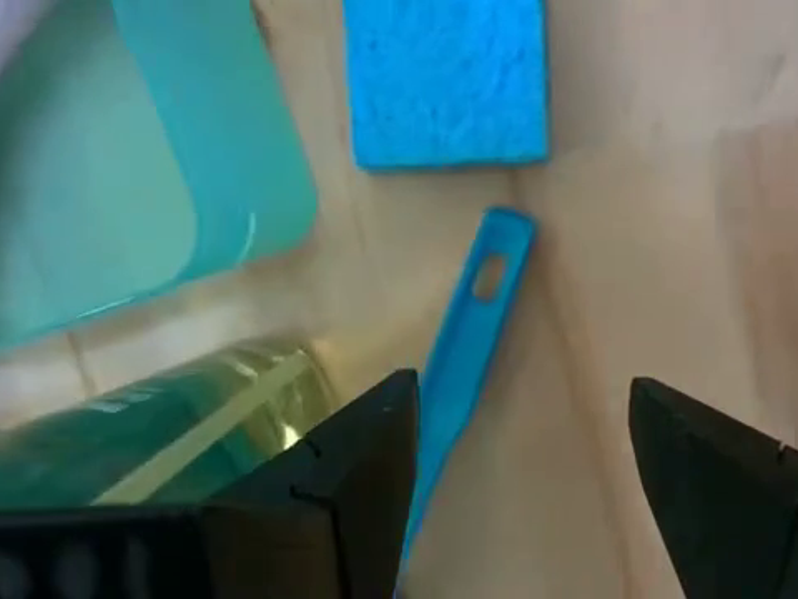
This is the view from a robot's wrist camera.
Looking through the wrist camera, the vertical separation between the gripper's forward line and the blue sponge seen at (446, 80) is 2.5 inches up.
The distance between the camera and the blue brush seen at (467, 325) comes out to 7.3 inches.
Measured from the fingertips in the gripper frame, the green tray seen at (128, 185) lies 6.0 inches left, 1.1 inches up and 4.8 inches forward.
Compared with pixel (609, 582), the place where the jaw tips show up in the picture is higher.
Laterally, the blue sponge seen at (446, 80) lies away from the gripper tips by 0.8 inches left.
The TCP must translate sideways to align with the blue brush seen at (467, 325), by 0.6 inches left.
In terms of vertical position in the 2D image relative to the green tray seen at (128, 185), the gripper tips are further down.
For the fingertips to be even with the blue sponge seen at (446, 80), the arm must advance 3.2 inches.
